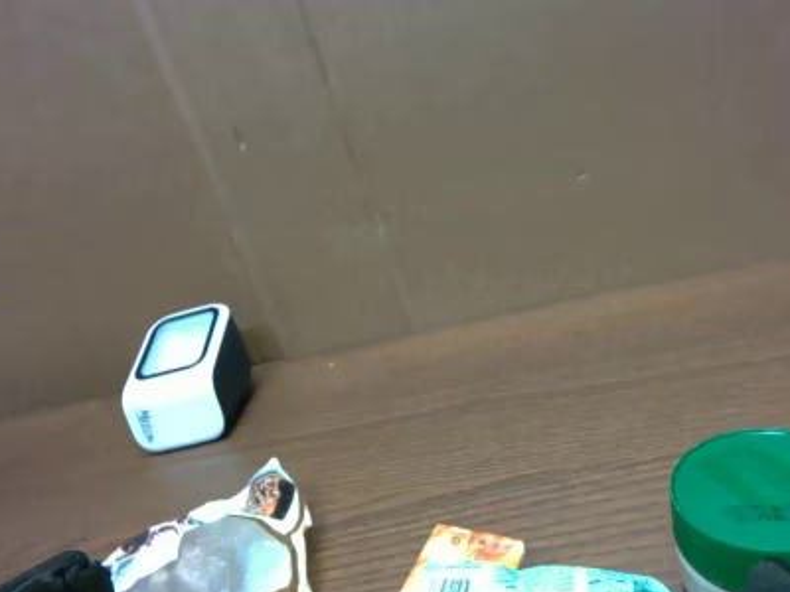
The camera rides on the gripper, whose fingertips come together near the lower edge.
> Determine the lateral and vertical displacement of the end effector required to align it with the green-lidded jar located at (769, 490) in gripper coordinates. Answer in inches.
The gripper should go 4.7 inches right and 2.7 inches down.
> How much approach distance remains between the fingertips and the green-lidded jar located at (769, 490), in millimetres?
About 117 millimetres.
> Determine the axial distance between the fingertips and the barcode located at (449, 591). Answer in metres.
0.139 metres ahead.
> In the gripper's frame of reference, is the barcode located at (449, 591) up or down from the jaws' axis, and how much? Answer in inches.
The up/down move of the end effector in its own frame that lines it up with the barcode located at (449, 591) is 5.5 inches down.
